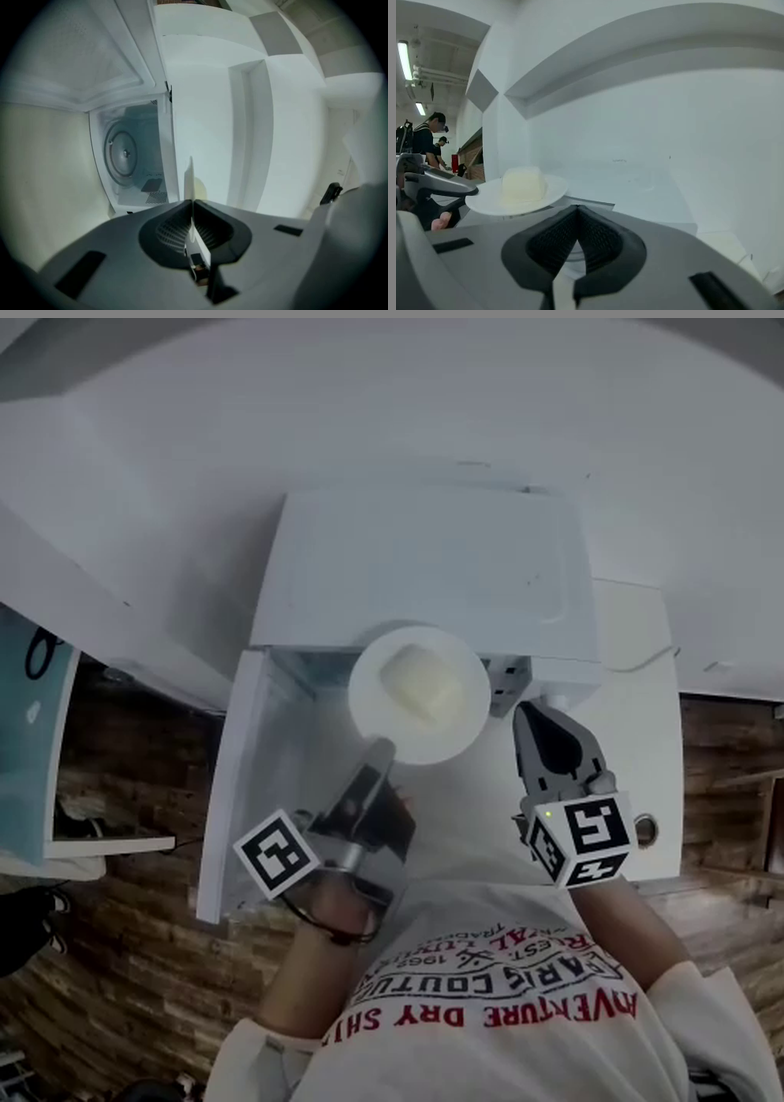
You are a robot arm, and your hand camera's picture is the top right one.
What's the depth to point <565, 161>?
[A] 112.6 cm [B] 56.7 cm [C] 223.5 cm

[B] 56.7 cm

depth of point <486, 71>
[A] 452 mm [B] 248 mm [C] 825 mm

[A] 452 mm

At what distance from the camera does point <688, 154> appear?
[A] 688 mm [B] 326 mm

[B] 326 mm

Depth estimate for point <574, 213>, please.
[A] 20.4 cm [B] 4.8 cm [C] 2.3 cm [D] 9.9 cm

[D] 9.9 cm

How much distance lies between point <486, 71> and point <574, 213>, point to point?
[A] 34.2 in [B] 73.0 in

[A] 34.2 in

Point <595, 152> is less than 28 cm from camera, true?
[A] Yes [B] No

[B] No

